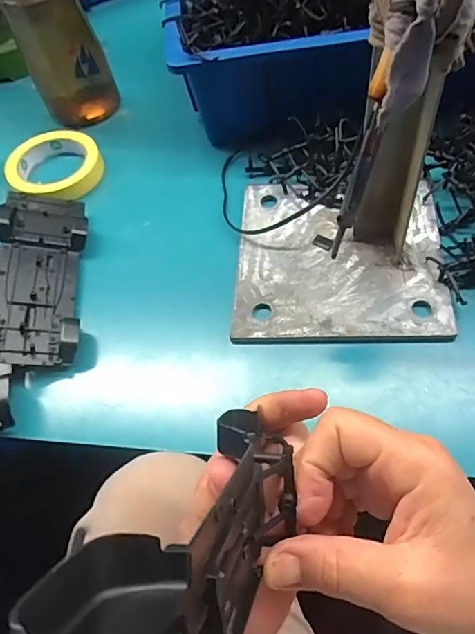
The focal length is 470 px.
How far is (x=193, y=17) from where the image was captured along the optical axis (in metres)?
0.530

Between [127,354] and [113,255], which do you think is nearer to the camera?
[127,354]

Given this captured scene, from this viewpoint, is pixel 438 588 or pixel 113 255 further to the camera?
pixel 113 255

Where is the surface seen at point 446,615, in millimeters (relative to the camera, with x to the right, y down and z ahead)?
(76, 110, 161)

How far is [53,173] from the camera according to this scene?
585 millimetres

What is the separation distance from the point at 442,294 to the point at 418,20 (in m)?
0.228

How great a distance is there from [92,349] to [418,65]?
34.8 cm

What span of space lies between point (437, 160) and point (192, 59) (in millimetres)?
262

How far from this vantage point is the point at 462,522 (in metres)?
0.177

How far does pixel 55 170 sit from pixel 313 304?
1.172 feet

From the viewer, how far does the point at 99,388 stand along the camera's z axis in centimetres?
43.0

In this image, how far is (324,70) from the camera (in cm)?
47.6

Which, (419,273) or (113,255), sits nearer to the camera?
(419,273)

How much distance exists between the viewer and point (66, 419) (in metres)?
0.412

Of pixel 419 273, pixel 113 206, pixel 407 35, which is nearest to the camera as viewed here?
pixel 407 35

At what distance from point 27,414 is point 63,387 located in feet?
0.116

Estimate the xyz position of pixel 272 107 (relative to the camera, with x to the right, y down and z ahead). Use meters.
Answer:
(0.039, -0.222, 0.514)

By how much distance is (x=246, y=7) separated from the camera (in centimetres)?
54.5

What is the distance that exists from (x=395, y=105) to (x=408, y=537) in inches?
9.43

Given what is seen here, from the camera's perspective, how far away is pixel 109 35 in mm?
707

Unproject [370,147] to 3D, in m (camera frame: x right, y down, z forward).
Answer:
(0.087, -0.110, 0.305)

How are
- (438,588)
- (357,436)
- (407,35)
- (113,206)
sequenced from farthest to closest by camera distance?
(113,206)
(407,35)
(357,436)
(438,588)

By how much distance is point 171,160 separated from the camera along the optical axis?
0.577 m
